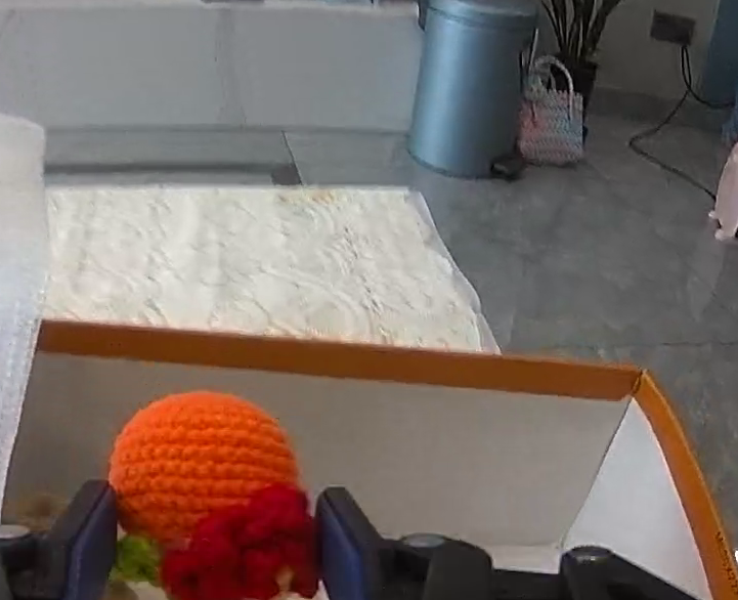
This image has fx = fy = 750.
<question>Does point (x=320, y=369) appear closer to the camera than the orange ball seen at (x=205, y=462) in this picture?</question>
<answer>Nope.</answer>
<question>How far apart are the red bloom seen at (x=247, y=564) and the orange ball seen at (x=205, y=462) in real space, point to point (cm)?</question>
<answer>About 1.9 cm.</answer>
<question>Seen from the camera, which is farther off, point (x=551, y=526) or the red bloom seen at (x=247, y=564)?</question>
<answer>Point (x=551, y=526).</answer>
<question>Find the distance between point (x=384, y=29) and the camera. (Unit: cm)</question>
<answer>About 166.0 cm.</answer>
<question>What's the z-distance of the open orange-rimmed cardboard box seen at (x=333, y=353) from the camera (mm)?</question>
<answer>About 272 mm.</answer>
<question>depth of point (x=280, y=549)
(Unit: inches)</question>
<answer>About 4.7 in.</answer>
